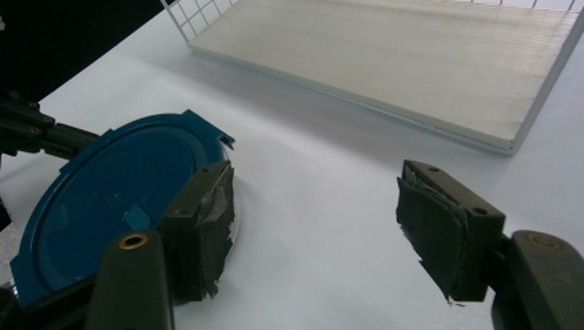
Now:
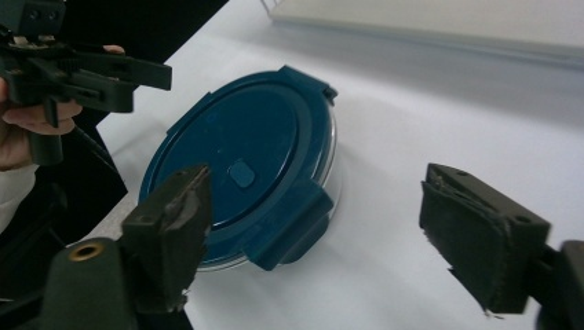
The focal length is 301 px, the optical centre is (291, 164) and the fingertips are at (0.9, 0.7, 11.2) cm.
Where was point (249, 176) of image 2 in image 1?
[145, 223]
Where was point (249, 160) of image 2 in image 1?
[146, 206]
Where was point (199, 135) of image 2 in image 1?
[96, 178]
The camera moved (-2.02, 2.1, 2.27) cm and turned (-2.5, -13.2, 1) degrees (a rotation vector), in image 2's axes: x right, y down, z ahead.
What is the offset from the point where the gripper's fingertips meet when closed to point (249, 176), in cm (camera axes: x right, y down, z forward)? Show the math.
Match in image 1: (145, 223)
Lens distortion: small
Without the rotation = (145, 223) rotated by (2.5, 13.2, -1) degrees = (225, 207)
Parallax in y = 207 - 176 = 31 px
Pixels from centre = 207 - 164 = 43 px
Depth = (focal length * move down - pixels from centre * move ahead) / parallax = (301 * 2.1 - 43 * 2.27) / 31 = (632.1 - 97.61) / 31 = 534.49 / 31 = 17.2 cm
Right of the camera = (x - centre x) * depth / focal length = (249 - 291) * 17.2 / 301 = -2.4 cm
Down from the camera = (y - centre y) * depth / focal length = (176 - 164) * 17.2 / 301 = 0.7 cm
From the fingertips = (right, down, depth) - fingertips = (-2.4, 0.7, 17.2) - (0.9, 0.7, 11.2) = (-3.3, 0.0, 6.0) cm
Between the fingers? no
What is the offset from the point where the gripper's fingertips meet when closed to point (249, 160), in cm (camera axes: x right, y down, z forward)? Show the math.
Match in image 1: (146, 206)
Lens distortion: small
Without the rotation = (146, 206) rotated by (2.5, 13.2, -1) degrees = (225, 192)
Parallax in y = 192 - 160 = 32 px
Pixels from centre = 192 - 164 = 28 px
Depth = (focal length * move down - pixels from centre * move ahead) / parallax = (301 * 2.1 - 28 * 2.27) / 32 = (632.1 - 63.56) / 32 = 568.54 / 32 = 17.8 cm
Right of the camera = (x - centre x) * depth / focal length = (249 - 291) * 17.8 / 301 = -2.5 cm
Down from the camera = (y - centre y) * depth / focal length = (160 - 164) * 17.8 / 301 = -0.2 cm
From the fingertips = (right, down, depth) - fingertips = (-2.5, -0.2, 17.8) - (0.9, 0.7, 11.2) = (-3.4, -0.9, 6.6) cm
Between the fingers? no
